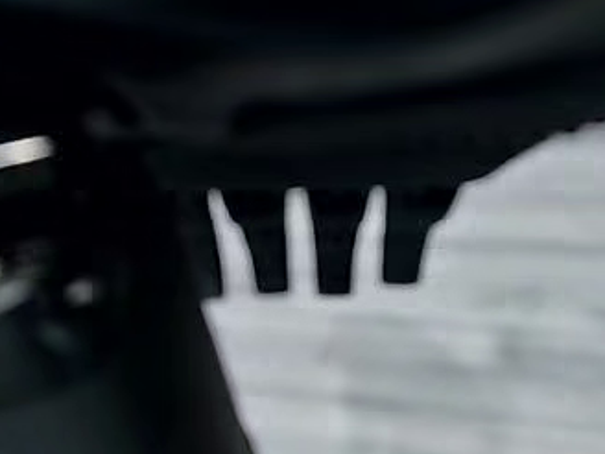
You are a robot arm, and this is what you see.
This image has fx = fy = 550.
The distance between the lens and the point at (393,109) is 6.4 cm.
The camera's distance to the point at (561,349) comes out to 53.7 cm.
Of the point at (521,338) and the point at (284,161), the one with the larger depth is the point at (521,338).
From the lens, the point at (347,178) is about 7.3 cm away.
The point at (532,229) and the point at (284,161) sit about 56.7 cm from each other.
distance from the point at (561,349) to the point at (347,178) is roughly 54.5 cm
